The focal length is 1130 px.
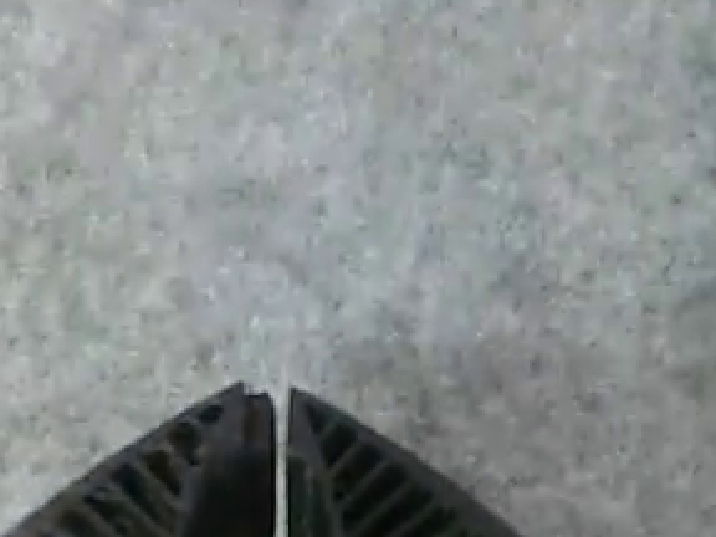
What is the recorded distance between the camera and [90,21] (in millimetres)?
141

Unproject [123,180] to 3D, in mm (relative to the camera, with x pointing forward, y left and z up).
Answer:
(139, 29, 11)

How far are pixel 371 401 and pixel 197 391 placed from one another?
0.021m

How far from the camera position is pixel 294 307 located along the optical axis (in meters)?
0.136

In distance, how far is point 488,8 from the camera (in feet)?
0.448

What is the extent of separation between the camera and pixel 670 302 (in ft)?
0.434

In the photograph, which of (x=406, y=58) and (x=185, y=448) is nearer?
(x=185, y=448)

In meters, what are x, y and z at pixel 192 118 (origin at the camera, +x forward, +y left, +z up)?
(0.139, 0.020, 0.019)

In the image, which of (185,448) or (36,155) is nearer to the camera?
(185,448)

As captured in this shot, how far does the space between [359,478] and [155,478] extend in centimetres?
2.0

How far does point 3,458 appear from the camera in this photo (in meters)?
0.138

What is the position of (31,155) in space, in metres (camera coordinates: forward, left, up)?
(0.140, 0.041, 0.014)

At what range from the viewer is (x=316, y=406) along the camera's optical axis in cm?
12.2

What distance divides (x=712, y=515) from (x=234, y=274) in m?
0.062

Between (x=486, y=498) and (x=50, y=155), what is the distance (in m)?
0.068

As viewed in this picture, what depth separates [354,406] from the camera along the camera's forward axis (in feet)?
0.440

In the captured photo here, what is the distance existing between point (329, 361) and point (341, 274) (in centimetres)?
1.1

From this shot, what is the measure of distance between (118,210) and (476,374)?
4.8 centimetres

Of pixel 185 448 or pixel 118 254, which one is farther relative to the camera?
pixel 118 254

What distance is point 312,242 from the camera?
0.136m

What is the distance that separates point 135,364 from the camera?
0.450 ft
